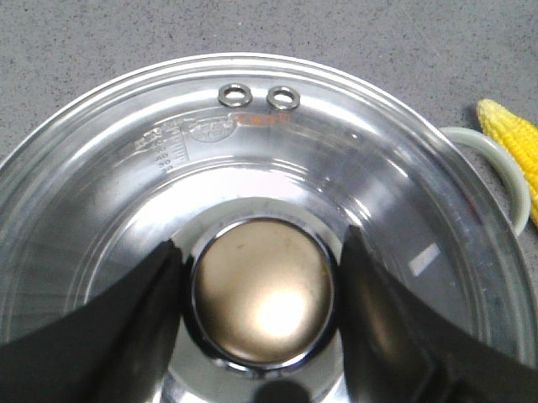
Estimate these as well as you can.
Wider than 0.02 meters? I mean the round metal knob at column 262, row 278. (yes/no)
Yes.
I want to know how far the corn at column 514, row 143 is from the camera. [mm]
332 millimeters.
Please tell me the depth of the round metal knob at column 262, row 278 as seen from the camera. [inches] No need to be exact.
4 inches.
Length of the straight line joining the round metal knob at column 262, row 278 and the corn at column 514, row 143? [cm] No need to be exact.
30 centimeters.
